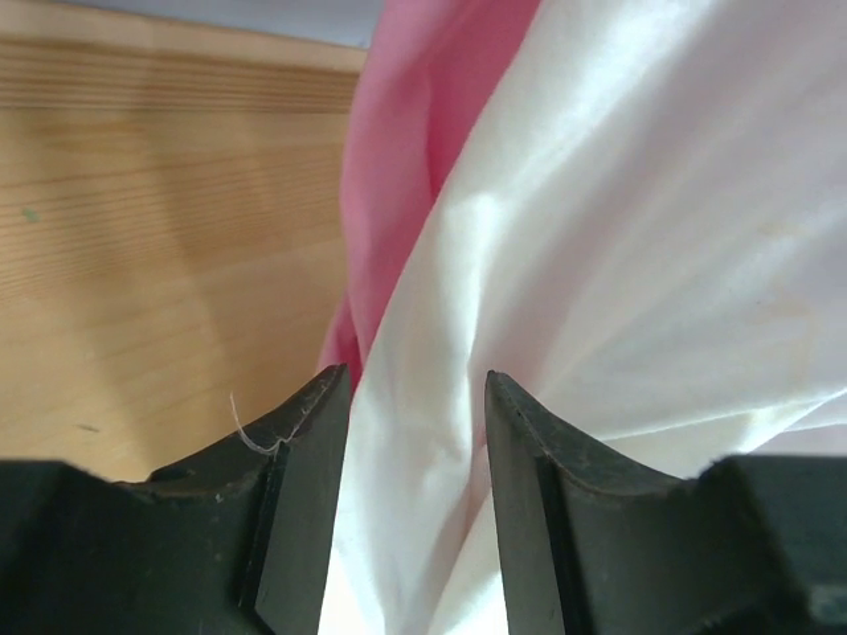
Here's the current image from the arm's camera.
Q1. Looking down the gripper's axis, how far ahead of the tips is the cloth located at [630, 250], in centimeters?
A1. 2.9

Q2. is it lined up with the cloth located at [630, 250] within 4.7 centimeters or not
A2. nope

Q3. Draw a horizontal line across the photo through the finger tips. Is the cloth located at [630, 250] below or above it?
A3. above

